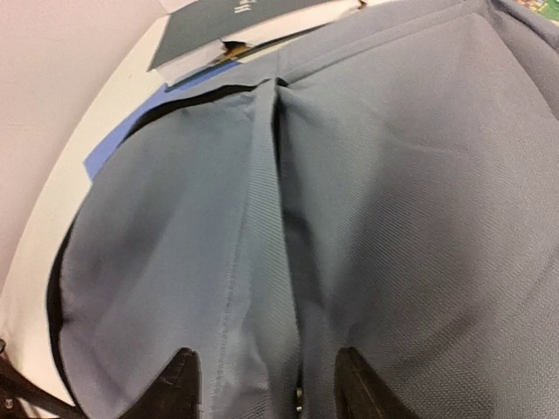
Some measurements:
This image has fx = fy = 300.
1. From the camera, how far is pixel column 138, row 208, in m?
0.213
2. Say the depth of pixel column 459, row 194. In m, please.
0.128
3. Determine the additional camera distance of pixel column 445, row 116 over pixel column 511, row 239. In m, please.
0.044
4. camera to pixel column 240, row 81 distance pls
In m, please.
0.237
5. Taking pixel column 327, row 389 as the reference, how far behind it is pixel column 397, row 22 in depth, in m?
0.087
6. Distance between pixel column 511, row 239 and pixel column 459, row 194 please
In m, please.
0.034
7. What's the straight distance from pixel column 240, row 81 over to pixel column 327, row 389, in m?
0.229
